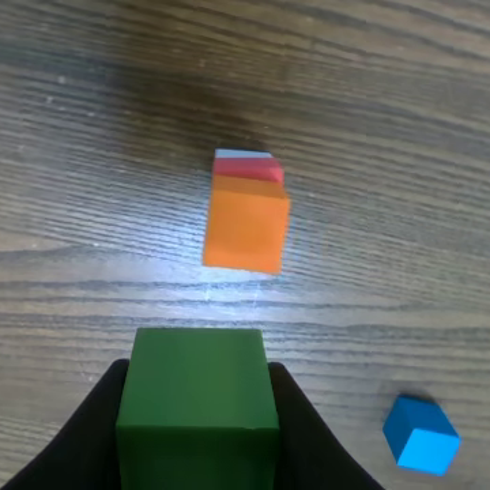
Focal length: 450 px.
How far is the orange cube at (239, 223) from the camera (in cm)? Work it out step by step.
Actual span ≈ 2.5 cm
Opposite edges: (208, 219), (285, 229)
Span in pixels = sqrt((285 - 208)^2 + (229 - 219)^2) = 78 px
Distance from the camera = focal length * actual span / span in pixels = 450 * 2.5 / 78 = 14.4 cm
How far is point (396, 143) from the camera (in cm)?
20.6
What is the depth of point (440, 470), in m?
0.23
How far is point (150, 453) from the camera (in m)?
0.08
